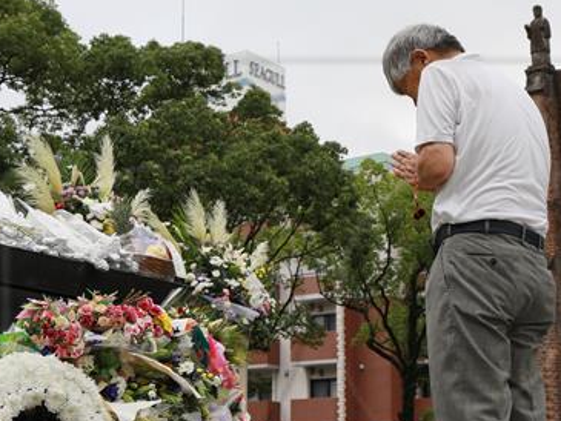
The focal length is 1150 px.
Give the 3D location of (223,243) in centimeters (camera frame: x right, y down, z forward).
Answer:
(-45, 26, 916)

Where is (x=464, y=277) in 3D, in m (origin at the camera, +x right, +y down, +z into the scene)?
(0.57, 0.21, 3.68)

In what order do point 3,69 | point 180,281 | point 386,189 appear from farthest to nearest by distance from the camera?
point 386,189 → point 3,69 → point 180,281

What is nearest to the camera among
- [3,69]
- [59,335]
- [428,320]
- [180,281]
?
[428,320]

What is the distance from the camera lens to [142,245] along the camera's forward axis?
326 inches

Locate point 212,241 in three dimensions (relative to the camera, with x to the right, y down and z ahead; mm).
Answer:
(-536, 250, 9168)

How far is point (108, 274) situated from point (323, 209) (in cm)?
1823

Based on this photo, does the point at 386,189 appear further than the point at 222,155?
Yes

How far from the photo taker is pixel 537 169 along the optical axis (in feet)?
13.0

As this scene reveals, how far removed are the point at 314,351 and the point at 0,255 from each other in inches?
1603

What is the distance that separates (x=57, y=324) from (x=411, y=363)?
29.4 metres

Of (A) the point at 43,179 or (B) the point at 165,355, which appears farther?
(A) the point at 43,179

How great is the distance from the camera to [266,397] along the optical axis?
49.0m

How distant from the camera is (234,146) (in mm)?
23653

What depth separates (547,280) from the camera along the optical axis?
3.87m

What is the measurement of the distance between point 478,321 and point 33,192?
542cm

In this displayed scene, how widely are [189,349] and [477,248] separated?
8.95 ft

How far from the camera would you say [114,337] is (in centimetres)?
565

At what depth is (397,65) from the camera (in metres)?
4.13

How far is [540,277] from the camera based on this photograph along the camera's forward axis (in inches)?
150

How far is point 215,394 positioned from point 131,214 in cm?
279

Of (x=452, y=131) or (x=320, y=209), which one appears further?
(x=320, y=209)

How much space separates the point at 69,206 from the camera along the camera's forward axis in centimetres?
858
